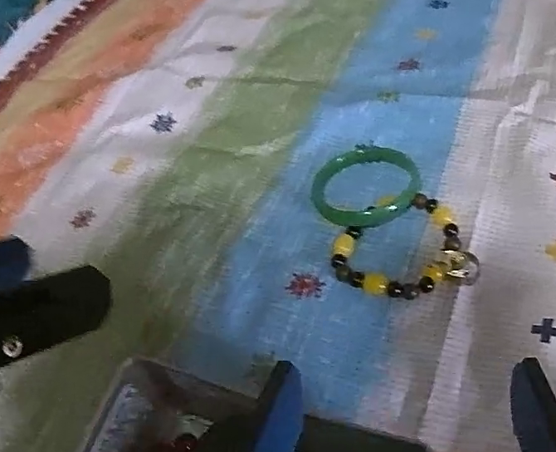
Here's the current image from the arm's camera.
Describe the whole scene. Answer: A green bangle and a bracelet of yellow and dark beads lie touching each other on a striped cloth with small star-like patterns. Part of a grey container shows at the bottom edge, and dark gripper parts are visible around the edges of the photo.
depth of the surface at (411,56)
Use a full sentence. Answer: The depth of the surface at (411,56) is 426 millimetres.
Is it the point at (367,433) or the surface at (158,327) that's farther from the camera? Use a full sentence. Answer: Depth comparison of the point at (367,433) and the surface at (158,327): the farther is the surface at (158,327).
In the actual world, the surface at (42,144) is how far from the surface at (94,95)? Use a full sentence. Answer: The direct distance between the surface at (42,144) and the surface at (94,95) works out to 74 millimetres.
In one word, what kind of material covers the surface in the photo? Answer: Fabric
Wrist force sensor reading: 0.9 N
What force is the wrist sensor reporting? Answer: The wrist sensor is reporting 0.9 N.
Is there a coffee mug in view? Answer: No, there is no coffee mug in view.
